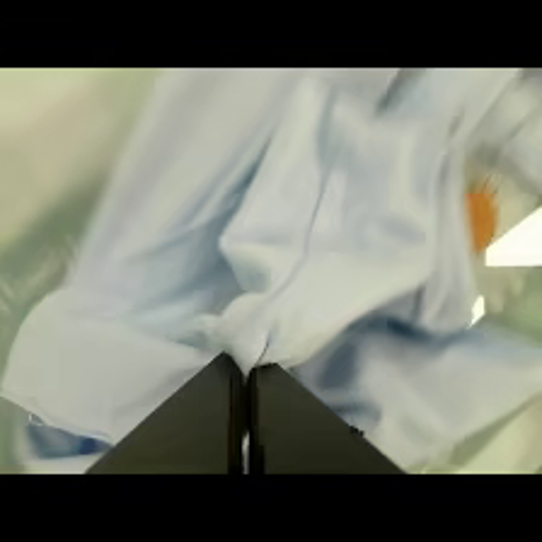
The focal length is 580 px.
depth from camera for pixel (76,199)
Report lengths in millimetres. Roughly is fine. Reply in plain English. Answer: About 268 millimeters.
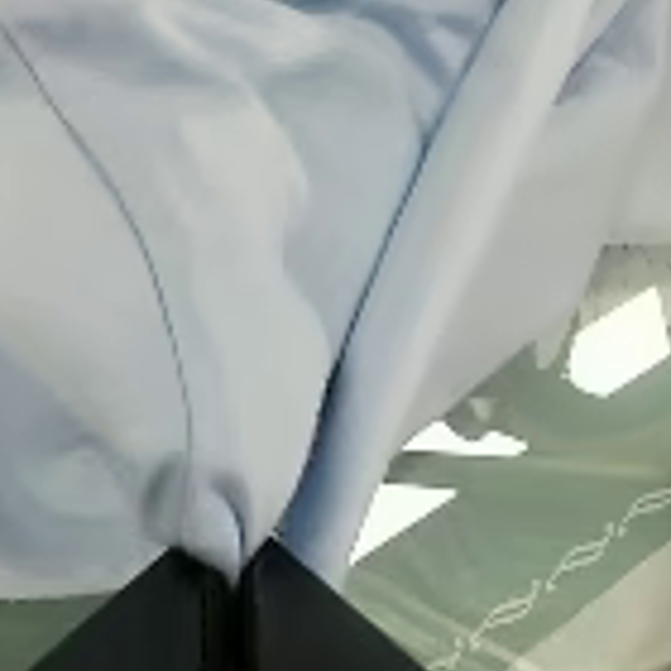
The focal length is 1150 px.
depth from camera for pixel (563,668)
Report lengths in millimetres. Roughly is fine. Reply in plain English. Answer: About 399 millimeters.
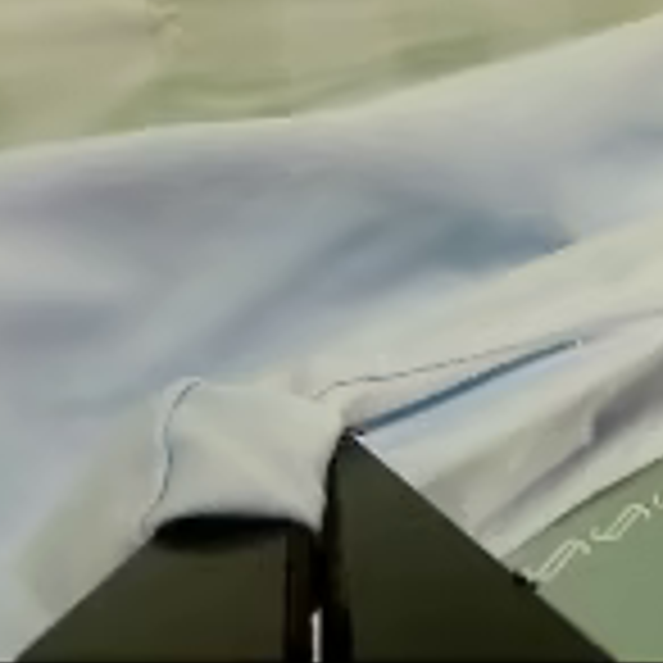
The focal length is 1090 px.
depth from camera for pixel (515,61)
Report lengths in millimetres. Roughly is fine. Reply in plain English. Answer: About 332 millimeters.
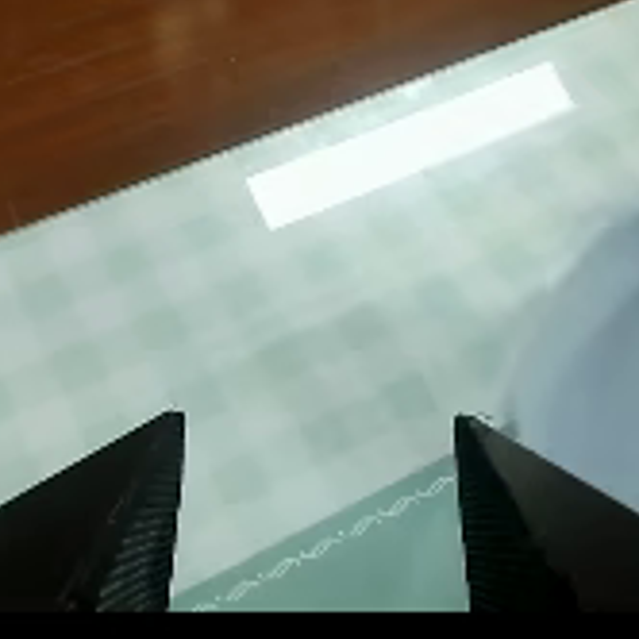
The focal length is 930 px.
depth from camera for pixel (75,383)
Report lengths in millimetres. Roughly is fine. Reply in plain English. Answer: About 766 millimeters.
